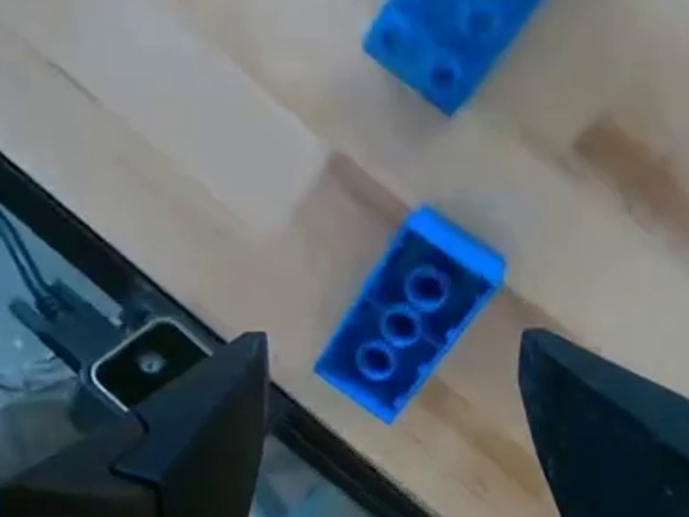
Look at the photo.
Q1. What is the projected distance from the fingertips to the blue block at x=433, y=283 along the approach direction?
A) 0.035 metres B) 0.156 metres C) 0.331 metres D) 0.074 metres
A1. D

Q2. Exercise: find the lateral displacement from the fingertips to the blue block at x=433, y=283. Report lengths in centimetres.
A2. Right 1.7 centimetres.

